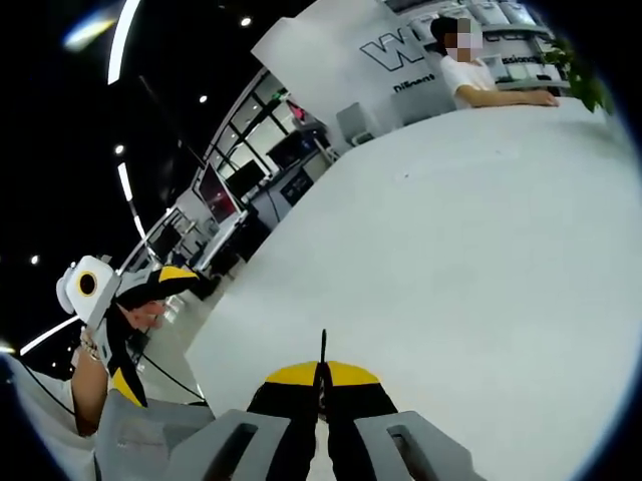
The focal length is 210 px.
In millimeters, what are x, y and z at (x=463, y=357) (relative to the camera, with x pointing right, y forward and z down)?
(117, 134, 83)

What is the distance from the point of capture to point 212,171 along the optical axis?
627 millimetres

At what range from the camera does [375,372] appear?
17.7cm

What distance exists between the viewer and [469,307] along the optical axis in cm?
16.1

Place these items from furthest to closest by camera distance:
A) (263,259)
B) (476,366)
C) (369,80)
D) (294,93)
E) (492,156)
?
(294,93) > (369,80) > (263,259) > (492,156) > (476,366)

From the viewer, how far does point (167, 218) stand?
4440mm

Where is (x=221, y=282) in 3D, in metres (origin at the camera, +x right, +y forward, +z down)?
(-1.815, 3.464, 0.442)

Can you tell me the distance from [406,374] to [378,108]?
2.378 metres

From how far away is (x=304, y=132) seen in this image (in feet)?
7.121

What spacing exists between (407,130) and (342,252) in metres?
0.708

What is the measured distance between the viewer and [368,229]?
0.362 m

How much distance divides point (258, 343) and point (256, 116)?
13.103 ft

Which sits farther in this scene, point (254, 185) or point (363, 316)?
point (254, 185)

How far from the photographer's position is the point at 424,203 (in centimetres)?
31.4

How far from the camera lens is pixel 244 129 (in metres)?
3.357

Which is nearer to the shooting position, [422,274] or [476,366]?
[476,366]

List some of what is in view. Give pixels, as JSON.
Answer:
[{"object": "ring", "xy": [323, 353]}]

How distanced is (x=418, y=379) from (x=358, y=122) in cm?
230.1
